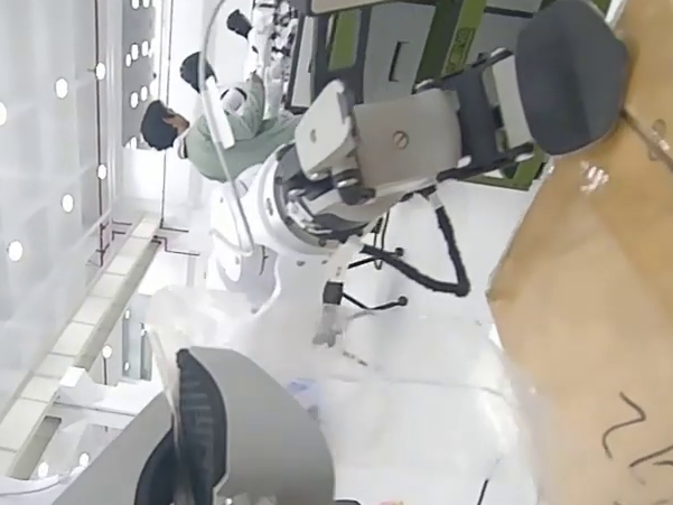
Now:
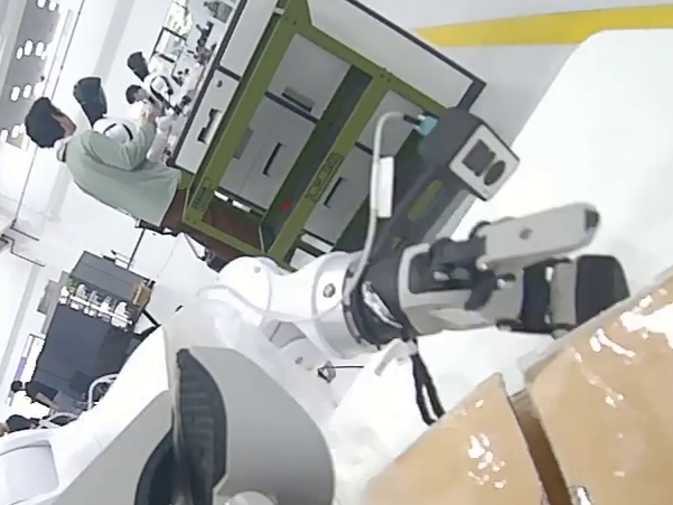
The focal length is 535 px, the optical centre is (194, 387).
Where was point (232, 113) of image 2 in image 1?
[336, 31]
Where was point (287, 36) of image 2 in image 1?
out of view
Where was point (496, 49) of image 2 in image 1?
out of view
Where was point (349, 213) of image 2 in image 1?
hidden
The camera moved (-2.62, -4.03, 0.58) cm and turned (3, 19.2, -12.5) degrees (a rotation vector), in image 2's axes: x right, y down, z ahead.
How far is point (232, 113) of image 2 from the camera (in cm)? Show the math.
Match in image 1: (336, 31)
Lens distortion: too large to triangulate
Depth by eye ≈ 156.4 cm
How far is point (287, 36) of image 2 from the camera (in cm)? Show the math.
Match in image 1: out of view, so can't triangulate
Depth by eye ≈ 139.8 cm
